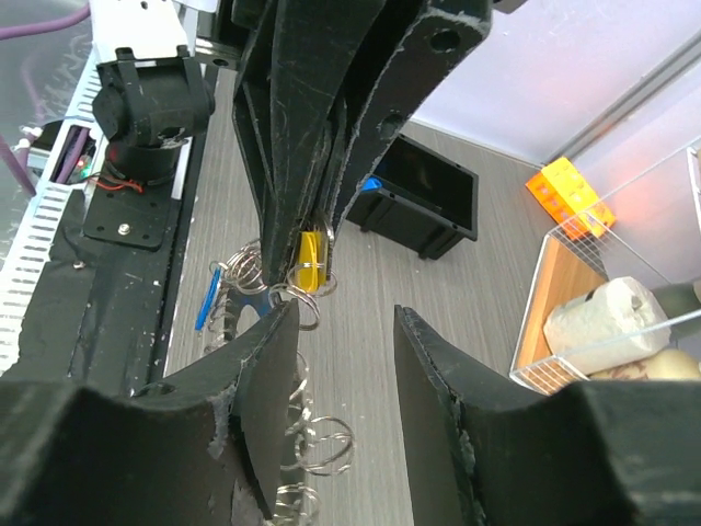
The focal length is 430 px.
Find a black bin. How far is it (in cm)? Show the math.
Location: (408, 181)
Edge pixels: (402, 244), (448, 160)
Size in pixels = sqrt((448 - 402)^2 + (244 - 160)^2) = 96 px
Actual size: about 13.1 cm
Depth = focal length * actual size / size in pixels = 430 * 13.1 / 96 = 58.7 cm
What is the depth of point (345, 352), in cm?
46.4
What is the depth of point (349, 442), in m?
0.408
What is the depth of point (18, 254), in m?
0.370
